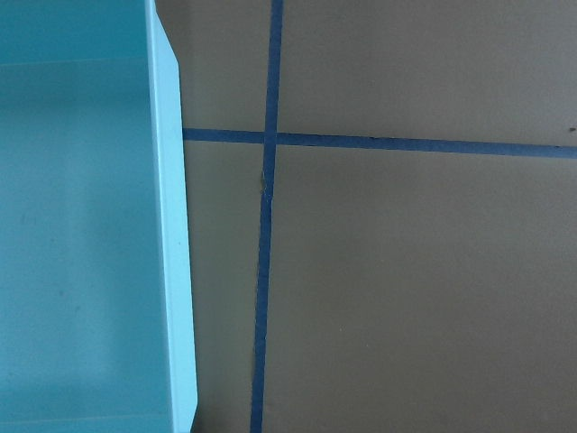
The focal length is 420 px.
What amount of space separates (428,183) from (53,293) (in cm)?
33.4

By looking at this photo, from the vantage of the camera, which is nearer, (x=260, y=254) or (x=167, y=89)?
(x=167, y=89)

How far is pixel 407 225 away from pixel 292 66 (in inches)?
6.69

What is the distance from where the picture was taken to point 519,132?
36.3 centimetres

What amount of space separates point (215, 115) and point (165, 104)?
7.9 cm

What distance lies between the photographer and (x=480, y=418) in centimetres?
36.2

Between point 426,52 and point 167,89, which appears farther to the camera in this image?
point 426,52

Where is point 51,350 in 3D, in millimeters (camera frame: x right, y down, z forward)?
(-202, 115, 353)

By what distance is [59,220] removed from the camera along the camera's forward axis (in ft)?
1.161

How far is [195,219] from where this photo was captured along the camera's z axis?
35.8cm

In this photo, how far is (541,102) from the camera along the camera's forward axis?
36.3 centimetres

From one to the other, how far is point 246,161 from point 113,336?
7.39 inches

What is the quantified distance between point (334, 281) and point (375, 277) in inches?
1.42

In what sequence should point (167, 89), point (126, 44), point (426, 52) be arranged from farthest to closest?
point (426, 52)
point (126, 44)
point (167, 89)

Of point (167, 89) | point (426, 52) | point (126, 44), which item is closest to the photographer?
point (167, 89)

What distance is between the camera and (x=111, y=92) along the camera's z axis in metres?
0.356

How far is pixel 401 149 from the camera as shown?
361 mm

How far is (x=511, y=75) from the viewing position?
0.363 meters

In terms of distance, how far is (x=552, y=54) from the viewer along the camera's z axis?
364mm

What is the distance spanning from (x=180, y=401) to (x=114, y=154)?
20.7 cm

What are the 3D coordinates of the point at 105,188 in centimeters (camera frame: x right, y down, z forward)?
(-15.6, -2.3, 35.5)

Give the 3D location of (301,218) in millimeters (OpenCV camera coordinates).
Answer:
(10, 3, 360)

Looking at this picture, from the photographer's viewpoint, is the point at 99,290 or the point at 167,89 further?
the point at 99,290
